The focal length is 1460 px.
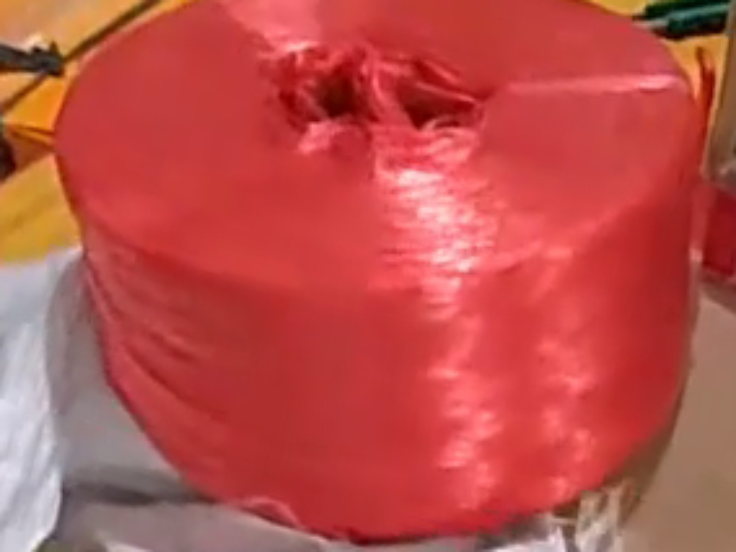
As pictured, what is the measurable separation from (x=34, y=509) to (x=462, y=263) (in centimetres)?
20.2

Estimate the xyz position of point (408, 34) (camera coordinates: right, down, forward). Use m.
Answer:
(0.018, -0.109, 0.655)

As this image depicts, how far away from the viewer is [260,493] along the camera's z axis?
1.888ft

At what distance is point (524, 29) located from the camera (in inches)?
25.78

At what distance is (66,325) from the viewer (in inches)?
26.21

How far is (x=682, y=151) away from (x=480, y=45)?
0.381 feet

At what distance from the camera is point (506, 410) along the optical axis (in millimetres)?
580

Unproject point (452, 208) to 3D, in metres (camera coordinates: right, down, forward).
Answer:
(0.032, -0.026, 0.557)

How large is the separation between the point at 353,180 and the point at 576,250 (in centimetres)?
8.9

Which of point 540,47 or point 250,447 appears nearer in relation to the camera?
point 250,447

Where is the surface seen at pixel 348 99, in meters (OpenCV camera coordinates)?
(-0.008, -0.073, 0.602)

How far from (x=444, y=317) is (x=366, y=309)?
1.18 inches

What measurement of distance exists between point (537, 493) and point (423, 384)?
0.230 feet

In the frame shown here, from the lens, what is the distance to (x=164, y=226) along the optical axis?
57.0cm

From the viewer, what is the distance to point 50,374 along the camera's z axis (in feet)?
2.097

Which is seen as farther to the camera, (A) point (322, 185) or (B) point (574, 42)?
(B) point (574, 42)

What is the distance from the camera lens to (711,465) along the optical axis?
23.72 inches

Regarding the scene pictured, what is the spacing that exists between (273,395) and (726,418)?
19.7 cm

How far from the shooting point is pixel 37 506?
1.976ft

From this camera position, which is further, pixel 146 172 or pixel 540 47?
pixel 540 47

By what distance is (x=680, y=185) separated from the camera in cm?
57.2
